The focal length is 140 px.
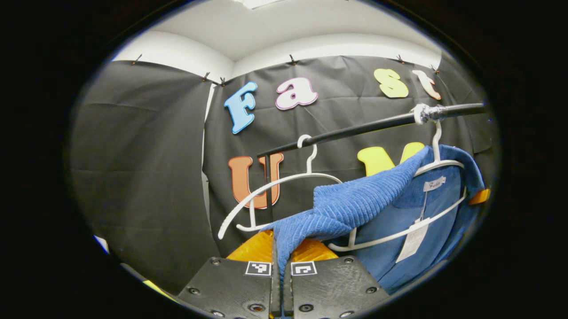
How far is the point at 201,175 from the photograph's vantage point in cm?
63.8

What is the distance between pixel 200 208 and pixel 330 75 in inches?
39.34

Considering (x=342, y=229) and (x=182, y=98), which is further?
(x=182, y=98)

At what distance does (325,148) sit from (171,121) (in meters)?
0.76

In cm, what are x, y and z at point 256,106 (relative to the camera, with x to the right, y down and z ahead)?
(-13.7, -31.4, 66.2)

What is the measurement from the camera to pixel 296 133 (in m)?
0.58

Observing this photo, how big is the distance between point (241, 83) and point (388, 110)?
2.682ft

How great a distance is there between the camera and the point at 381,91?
1.527ft

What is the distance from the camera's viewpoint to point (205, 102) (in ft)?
2.36

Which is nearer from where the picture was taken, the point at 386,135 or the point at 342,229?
the point at 342,229

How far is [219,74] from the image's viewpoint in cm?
125.7

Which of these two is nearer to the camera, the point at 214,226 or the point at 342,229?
the point at 342,229

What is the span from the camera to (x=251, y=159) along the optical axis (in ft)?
2.07

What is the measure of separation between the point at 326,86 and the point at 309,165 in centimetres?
54.3

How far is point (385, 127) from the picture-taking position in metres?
0.15

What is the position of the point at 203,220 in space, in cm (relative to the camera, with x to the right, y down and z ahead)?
(-40.2, 33.7, 57.4)

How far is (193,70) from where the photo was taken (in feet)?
3.10
